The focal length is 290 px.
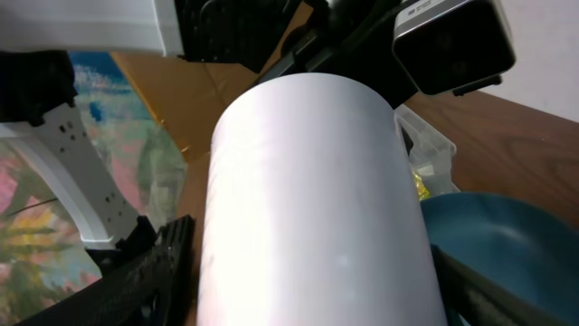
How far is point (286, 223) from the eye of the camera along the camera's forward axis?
0.223 ft

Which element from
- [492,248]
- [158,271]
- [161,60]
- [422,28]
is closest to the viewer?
[158,271]

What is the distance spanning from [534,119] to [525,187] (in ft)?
0.636

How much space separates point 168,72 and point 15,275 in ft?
3.330

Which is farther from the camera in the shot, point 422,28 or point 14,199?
point 14,199

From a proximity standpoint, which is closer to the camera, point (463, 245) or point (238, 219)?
point (238, 219)

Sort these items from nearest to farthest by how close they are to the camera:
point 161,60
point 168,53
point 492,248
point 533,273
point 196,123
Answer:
point 168,53 → point 533,273 → point 492,248 → point 161,60 → point 196,123

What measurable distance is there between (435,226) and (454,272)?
37.9 cm

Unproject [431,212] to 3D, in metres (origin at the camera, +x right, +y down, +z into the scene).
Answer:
(0.205, 0.071, 0.412)

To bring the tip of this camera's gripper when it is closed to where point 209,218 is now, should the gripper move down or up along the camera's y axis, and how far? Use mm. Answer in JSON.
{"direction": "up", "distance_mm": 19}

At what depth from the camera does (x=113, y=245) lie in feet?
1.305

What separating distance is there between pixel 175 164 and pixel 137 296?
0.999m

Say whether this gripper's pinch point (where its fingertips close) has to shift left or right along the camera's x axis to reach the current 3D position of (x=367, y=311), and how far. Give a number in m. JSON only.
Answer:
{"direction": "right", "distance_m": 0.016}

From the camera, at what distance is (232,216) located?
7.5 cm

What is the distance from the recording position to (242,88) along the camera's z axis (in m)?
0.935

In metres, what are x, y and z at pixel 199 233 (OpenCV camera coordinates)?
(-0.188, 0.154, 0.633)

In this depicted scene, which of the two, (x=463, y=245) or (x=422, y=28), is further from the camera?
(x=463, y=245)

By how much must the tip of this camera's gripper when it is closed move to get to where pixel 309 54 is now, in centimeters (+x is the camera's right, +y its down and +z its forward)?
(1.2, -9.0, 5.7)

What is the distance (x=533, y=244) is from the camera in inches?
13.25

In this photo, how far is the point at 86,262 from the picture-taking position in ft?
3.836

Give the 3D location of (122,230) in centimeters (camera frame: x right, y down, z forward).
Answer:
(-23.3, 9.8, 41.5)

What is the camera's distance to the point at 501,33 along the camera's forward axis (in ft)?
0.399

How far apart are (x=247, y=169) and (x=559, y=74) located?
25.25 inches

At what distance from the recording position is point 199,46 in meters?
0.217

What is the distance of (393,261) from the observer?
66mm

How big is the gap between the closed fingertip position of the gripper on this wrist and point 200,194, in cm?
72.7

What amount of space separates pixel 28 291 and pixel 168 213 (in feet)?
2.213
